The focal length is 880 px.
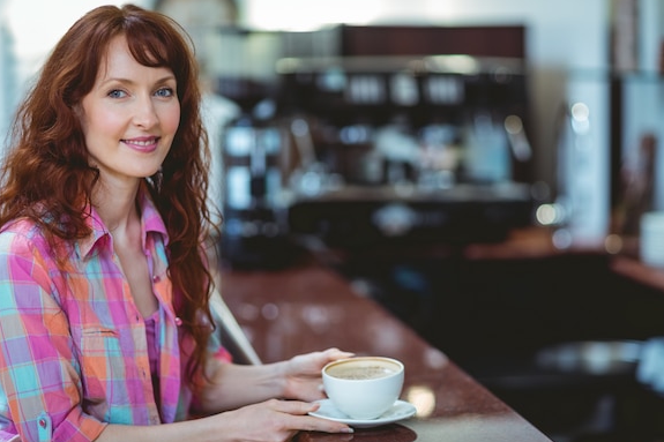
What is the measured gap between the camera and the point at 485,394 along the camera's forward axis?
172 centimetres

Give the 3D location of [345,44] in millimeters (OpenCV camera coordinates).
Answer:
(104, -1326, 6567)

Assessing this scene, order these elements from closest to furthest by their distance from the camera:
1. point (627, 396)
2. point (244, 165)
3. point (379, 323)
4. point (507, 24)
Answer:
point (379, 323) → point (244, 165) → point (627, 396) → point (507, 24)

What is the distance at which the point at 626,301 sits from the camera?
4.55 m

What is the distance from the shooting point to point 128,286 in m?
1.63

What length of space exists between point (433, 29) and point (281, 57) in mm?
1295

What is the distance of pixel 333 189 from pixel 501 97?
1586mm

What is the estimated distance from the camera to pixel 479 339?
5.24 metres

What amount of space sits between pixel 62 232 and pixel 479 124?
5.29m

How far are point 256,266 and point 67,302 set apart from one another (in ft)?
6.53

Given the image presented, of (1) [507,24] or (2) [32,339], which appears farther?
(1) [507,24]

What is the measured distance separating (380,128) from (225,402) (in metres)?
4.74

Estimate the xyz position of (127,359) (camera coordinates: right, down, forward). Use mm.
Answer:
(-371, 252, 1589)

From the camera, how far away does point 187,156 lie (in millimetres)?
1820

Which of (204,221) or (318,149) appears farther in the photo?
(318,149)

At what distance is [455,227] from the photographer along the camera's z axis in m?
5.45

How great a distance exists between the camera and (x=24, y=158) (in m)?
1.58

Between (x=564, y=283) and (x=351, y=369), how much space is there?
11.1ft

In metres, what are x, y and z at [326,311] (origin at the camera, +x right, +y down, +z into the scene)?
(-0.02, 0.28, 2.71)

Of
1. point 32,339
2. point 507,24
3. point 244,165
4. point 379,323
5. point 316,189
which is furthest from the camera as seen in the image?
point 507,24

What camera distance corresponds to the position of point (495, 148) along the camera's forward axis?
258 inches

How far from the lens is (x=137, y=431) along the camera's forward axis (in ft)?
4.93

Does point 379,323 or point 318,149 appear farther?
point 318,149
